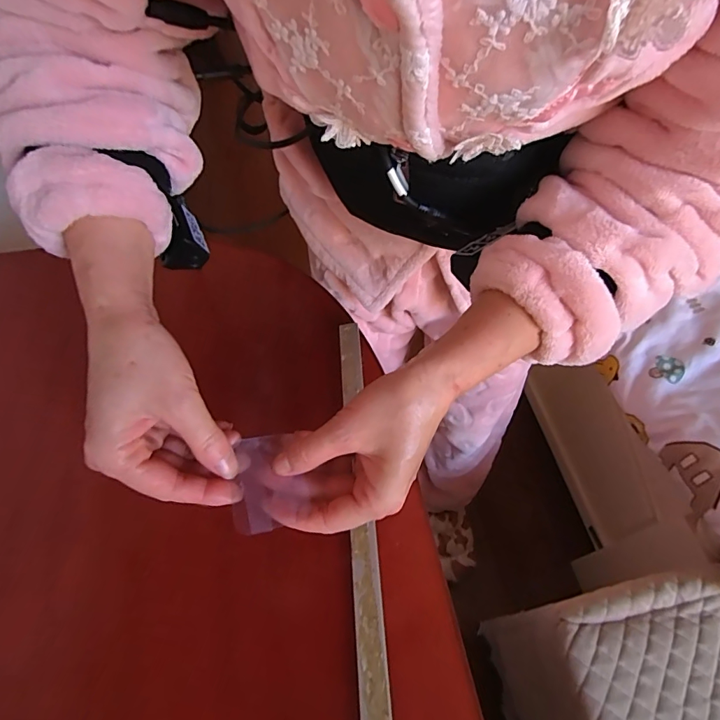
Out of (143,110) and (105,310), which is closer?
(105,310)

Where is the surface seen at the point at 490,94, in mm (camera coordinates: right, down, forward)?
(51, -103, 168)

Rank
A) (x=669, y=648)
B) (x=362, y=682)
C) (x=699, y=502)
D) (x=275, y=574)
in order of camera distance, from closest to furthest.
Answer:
(x=362, y=682), (x=275, y=574), (x=669, y=648), (x=699, y=502)

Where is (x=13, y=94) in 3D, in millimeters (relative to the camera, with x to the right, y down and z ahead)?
(-192, -147, 239)

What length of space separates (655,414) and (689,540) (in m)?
0.190

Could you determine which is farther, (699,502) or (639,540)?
(639,540)

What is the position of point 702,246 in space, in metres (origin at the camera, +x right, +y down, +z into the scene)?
(0.179, -0.059, 0.225)

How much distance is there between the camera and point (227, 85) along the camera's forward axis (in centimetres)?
47.1

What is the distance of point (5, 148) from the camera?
0.800 ft

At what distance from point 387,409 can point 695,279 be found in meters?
0.184

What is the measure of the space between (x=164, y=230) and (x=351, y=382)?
0.583 feet

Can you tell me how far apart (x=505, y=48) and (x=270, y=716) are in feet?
1.093

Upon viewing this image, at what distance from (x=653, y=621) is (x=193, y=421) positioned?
1.917 ft

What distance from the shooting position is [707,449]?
0.554 m

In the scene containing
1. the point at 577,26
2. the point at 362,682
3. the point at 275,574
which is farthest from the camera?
the point at 275,574

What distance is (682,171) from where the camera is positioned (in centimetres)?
21.6

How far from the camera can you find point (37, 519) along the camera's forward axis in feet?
1.011

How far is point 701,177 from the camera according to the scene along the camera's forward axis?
0.212 metres

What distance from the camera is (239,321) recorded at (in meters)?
0.627

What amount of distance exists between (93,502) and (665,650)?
611mm

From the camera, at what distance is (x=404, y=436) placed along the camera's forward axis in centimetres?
23.9

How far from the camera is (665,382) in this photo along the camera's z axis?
2.065 feet

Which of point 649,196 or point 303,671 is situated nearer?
point 649,196
